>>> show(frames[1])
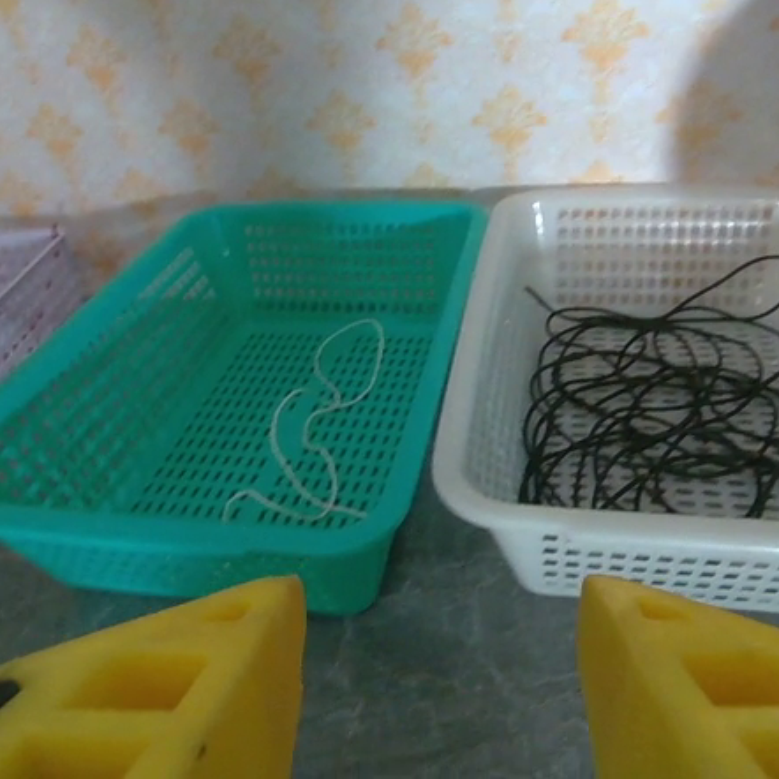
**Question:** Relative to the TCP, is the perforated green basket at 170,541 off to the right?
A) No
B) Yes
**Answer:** A

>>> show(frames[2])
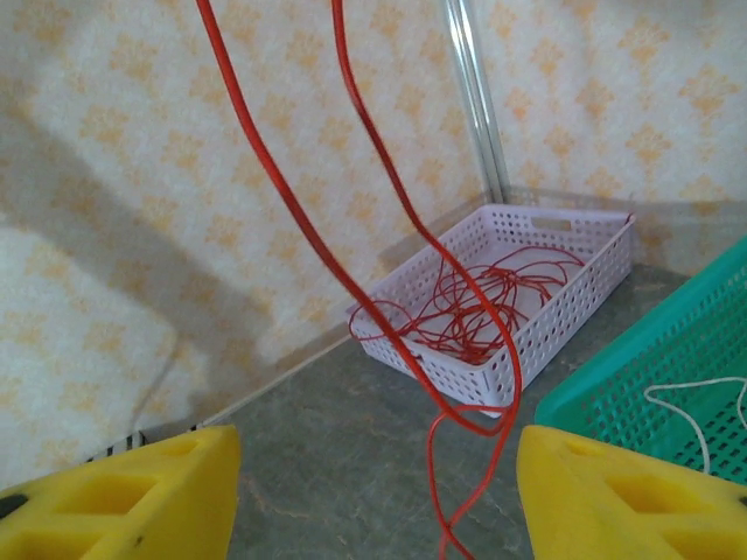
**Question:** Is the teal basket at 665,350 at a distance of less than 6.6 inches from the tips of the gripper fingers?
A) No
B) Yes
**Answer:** A

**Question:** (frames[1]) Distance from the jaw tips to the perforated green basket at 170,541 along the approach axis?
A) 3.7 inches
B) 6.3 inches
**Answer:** B

